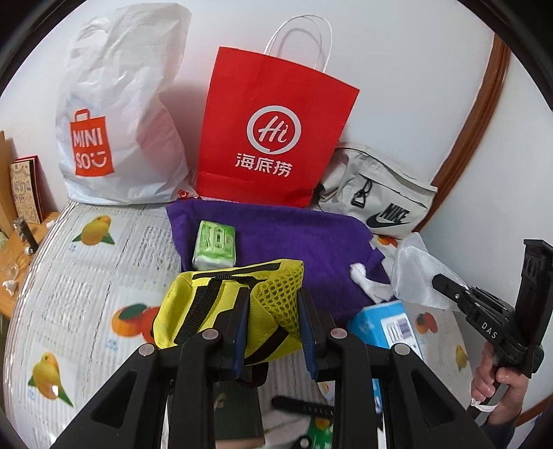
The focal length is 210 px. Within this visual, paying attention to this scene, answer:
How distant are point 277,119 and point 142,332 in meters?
0.347

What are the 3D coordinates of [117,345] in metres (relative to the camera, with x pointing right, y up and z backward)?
(-0.178, -0.121, -0.171)

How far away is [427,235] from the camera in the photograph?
2.076ft

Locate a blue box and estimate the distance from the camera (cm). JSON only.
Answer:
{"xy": [391, 325], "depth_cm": 23.6}

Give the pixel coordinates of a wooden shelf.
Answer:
(14,242)

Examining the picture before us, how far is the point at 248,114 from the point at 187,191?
0.181m

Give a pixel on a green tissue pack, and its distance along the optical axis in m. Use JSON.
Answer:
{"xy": [216, 249], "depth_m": 0.273}

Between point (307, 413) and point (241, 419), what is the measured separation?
0.102 metres

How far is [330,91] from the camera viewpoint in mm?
261

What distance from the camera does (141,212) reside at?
311 mm

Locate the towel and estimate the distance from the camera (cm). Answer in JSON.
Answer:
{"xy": [294, 235], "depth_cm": 38.1}

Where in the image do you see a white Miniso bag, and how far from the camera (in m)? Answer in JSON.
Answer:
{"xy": [118, 121], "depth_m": 0.179}

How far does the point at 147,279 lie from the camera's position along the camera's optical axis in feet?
0.792

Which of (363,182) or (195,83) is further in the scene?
(363,182)

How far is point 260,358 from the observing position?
96 mm

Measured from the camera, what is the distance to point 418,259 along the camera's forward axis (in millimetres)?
198

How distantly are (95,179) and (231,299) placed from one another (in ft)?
0.957

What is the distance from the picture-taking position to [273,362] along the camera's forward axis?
0.226m

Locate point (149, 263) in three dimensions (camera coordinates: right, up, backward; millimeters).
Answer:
(-172, -33, -259)

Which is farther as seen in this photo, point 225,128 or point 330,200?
point 330,200

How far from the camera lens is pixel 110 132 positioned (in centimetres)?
18.4

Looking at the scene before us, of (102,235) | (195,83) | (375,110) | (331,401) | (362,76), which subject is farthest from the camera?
(375,110)

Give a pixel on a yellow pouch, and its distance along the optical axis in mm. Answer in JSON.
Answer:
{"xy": [228, 295], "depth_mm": 115}
